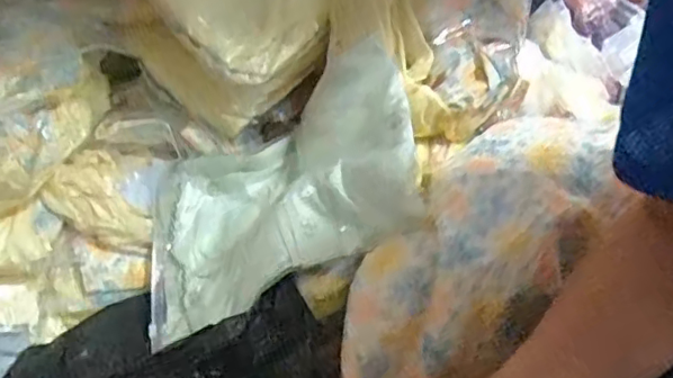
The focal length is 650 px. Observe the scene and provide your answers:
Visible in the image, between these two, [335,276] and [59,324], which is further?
[59,324]

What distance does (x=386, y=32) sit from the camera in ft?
2.01

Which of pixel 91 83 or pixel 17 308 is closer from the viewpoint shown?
pixel 17 308

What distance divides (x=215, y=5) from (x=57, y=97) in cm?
18.3

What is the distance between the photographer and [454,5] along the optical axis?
0.61 meters

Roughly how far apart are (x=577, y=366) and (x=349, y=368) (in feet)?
0.52

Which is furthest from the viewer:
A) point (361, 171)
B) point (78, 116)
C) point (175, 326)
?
point (78, 116)

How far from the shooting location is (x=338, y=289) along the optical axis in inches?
19.92

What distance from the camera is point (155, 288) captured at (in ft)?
1.97

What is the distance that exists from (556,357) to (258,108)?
397 millimetres

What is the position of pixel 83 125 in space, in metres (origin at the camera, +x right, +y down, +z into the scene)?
(-0.265, -0.067, 0.675)

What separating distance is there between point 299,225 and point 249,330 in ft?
0.30

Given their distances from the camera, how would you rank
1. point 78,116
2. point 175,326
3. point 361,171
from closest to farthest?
1. point 361,171
2. point 175,326
3. point 78,116

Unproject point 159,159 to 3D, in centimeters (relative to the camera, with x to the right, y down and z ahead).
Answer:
(-18.8, -3.2, 68.3)

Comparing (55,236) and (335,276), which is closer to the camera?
(335,276)

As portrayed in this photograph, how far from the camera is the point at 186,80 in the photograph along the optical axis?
66.6 cm

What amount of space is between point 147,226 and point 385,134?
26.1cm

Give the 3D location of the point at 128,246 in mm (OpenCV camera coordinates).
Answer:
(-204, 57, 633)

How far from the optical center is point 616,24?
1365 millimetres

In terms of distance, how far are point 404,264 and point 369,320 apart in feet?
0.16

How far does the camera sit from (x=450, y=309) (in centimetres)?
46.3

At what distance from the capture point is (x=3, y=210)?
588 millimetres

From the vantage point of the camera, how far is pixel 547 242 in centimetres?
47.3
